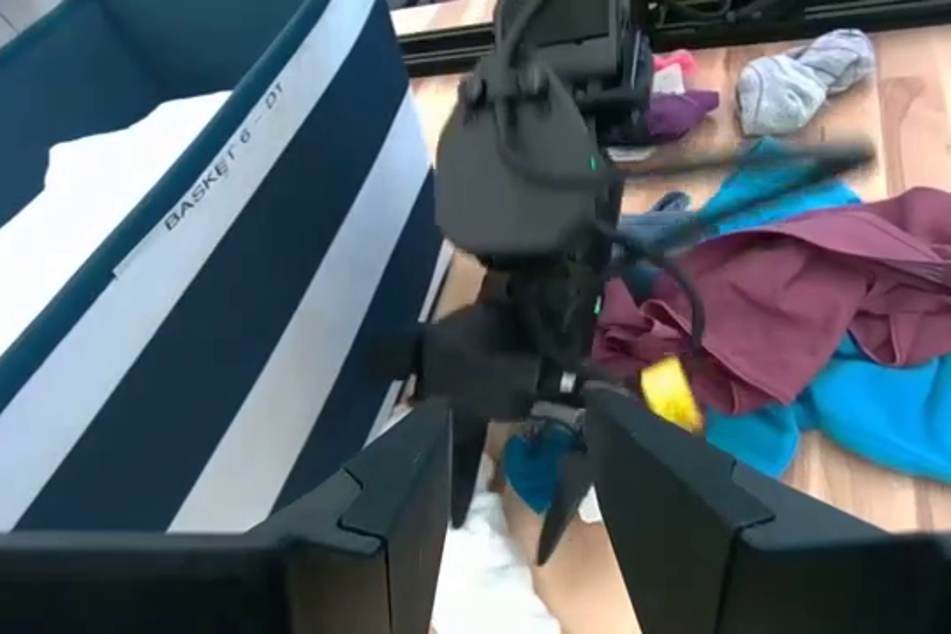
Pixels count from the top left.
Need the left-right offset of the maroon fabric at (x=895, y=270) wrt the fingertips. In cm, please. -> I'd say 23.5 centimetres to the right.
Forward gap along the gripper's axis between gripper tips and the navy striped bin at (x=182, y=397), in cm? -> It's 11.7 centimetres.
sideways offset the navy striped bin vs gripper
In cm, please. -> It's 13.2 centimetres to the left.
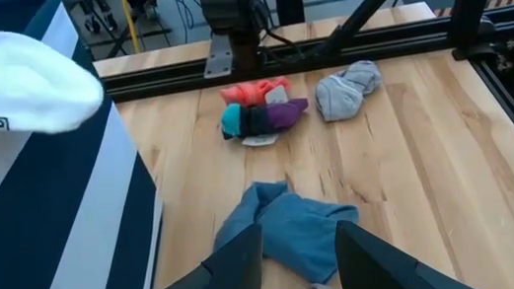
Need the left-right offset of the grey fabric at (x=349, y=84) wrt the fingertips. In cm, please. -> I'd say 10.7 centimetres to the right.
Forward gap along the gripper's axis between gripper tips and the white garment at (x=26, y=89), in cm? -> It's 7.5 centimetres.
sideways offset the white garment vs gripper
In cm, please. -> It's 14.1 centimetres to the left.
